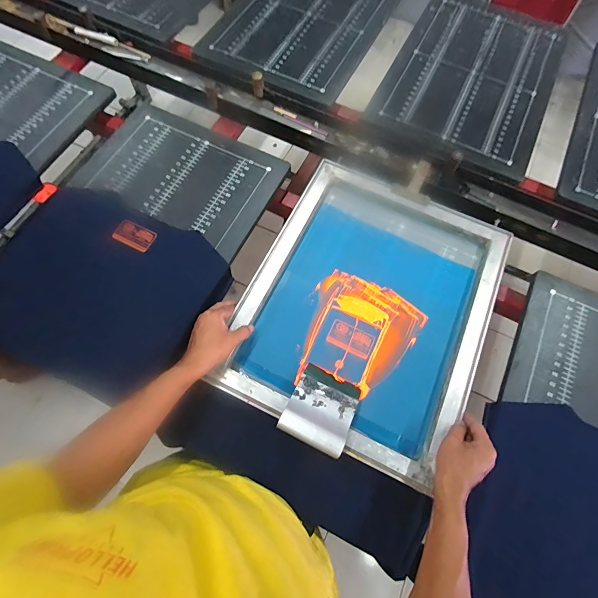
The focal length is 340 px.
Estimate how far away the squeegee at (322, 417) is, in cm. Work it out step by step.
Endpoints: (350, 383), (316, 449)
True span ~ 11.7 cm
Apparent span = sqrt((350 - 316)**2 + (449 - 383)**2) = 74 px
Depth = focal length * true span / apparent span = 340 * 11.7 / 74 = 53.8 cm
